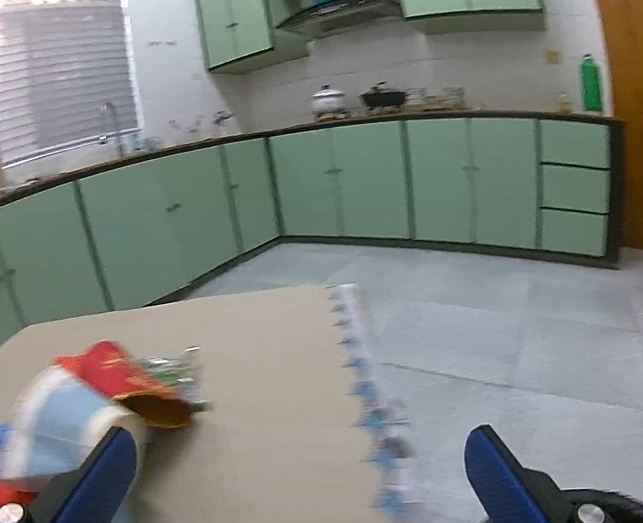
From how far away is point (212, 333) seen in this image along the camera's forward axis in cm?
42.6

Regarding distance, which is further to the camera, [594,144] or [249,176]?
[249,176]

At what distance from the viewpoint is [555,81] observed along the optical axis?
1.930 metres

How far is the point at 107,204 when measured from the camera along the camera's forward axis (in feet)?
5.264

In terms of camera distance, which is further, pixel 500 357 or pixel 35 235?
pixel 35 235

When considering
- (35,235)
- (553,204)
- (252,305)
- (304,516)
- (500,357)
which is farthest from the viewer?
(553,204)

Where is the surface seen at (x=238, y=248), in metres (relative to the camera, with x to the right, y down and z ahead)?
(-0.493, -0.081, 2.352)

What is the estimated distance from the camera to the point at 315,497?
0.202m

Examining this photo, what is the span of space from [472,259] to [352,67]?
155.7cm

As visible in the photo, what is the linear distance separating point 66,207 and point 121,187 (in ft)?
0.975

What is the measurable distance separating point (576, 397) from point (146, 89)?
272.9cm

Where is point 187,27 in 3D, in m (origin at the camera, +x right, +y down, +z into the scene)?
(-0.937, -1.760, 2.472)

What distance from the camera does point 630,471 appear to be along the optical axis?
613 millimetres

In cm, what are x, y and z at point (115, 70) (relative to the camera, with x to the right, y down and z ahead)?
(-123.7, -124.1, 205.3)

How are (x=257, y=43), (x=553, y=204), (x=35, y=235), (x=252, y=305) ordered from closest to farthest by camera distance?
(x=252, y=305) → (x=35, y=235) → (x=553, y=204) → (x=257, y=43)

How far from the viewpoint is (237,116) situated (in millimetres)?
2966

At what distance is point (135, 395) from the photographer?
23.0 cm

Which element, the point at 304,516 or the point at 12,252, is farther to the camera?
the point at 12,252

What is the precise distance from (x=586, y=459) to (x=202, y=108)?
2908mm

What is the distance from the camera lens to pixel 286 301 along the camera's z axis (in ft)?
1.586

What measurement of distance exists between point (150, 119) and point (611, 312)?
8.849ft

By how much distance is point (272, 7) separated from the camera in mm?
2312

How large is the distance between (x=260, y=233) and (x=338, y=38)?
151.1cm
